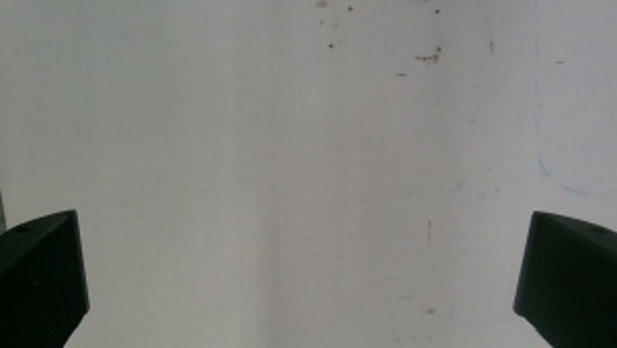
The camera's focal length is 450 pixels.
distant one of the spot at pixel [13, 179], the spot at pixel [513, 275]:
the spot at pixel [513, 275]
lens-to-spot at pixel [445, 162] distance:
259 mm
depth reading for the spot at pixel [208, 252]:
244 mm
